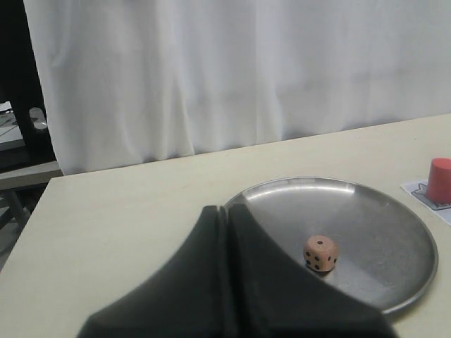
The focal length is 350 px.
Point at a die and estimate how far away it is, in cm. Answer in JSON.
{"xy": [320, 254], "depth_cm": 36.3}
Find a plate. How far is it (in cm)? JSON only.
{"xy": [380, 233], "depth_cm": 42.2}
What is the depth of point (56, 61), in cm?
58.1
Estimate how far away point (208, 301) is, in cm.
6.1
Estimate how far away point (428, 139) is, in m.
0.672
